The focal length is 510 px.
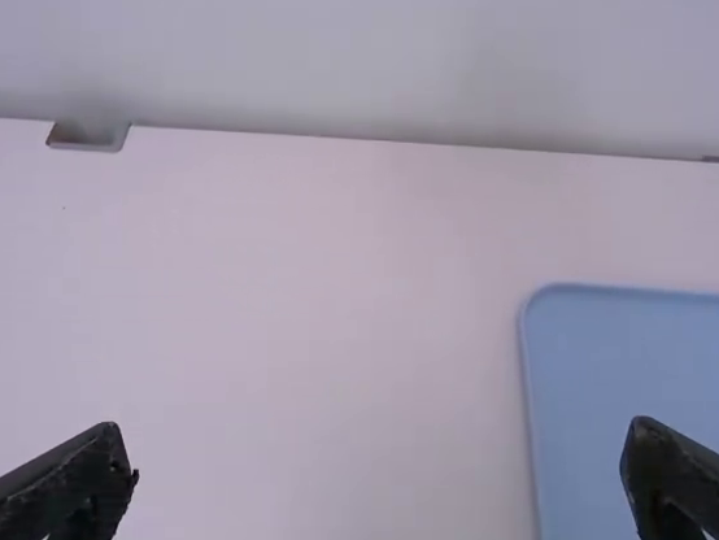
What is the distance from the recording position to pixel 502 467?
31.5 cm

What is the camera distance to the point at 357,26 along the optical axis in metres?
0.38

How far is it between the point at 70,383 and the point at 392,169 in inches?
11.26

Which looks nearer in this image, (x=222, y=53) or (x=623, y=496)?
(x=623, y=496)

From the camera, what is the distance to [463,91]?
423 millimetres

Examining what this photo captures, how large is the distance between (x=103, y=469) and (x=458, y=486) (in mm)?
263

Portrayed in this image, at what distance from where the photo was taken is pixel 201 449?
1.038 feet

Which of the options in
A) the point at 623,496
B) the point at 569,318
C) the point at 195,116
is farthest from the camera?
the point at 195,116

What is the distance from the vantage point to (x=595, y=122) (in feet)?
1.45

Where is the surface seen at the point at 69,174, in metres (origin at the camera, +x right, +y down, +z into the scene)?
(-0.238, -0.078, 0.420)

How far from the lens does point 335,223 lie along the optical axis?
0.40 meters

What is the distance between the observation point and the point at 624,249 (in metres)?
0.40

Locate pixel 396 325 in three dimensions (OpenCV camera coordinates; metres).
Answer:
(0.026, 0.039, 0.361)

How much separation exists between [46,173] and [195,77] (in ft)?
0.48

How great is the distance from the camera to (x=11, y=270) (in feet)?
1.23

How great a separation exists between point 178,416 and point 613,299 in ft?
1.03

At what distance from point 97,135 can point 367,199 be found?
25.7cm

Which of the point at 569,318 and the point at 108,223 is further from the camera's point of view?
the point at 108,223

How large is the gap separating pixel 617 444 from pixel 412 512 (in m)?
0.14

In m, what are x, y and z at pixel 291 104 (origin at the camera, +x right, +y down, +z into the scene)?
(-0.060, -0.145, 0.446)

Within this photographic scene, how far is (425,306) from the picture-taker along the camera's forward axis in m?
0.37

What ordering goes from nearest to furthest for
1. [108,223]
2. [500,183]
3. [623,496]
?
1. [623,496]
2. [108,223]
3. [500,183]

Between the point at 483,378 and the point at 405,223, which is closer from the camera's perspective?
the point at 483,378
